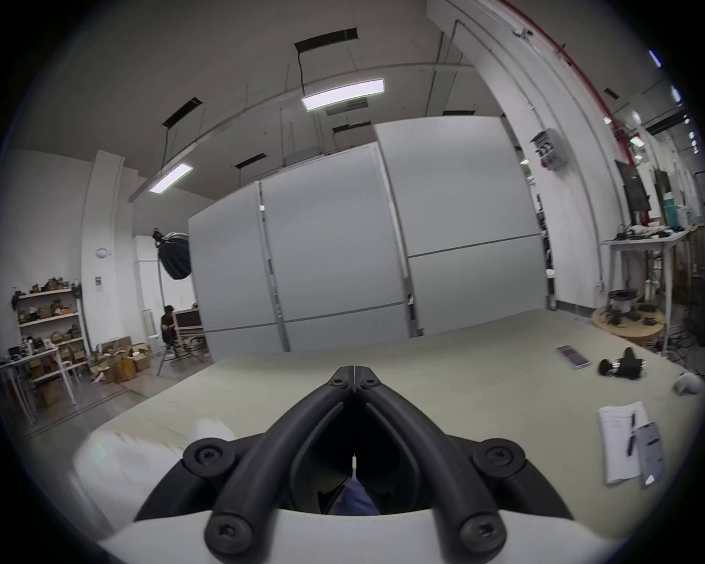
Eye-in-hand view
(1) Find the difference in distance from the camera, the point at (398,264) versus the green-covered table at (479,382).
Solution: Approx. 0.95 meters.
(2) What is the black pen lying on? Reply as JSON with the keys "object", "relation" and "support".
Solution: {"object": "black pen", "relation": "on", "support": "white notebook or paper"}
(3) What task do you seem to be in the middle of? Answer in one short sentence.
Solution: No clear task is under way; the gripper is closed over a mostly empty tabletop.
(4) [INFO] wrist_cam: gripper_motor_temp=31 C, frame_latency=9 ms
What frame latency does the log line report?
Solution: 9 ms
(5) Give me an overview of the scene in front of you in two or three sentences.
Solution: A black two-fingered gripper points out over a large pale table, with a few small items towards its right side. Tall grey partition panels stand behind the table in a white-walled workshop with ceiling lights. On the far left there are shelves, cardboard boxes and a seated person.
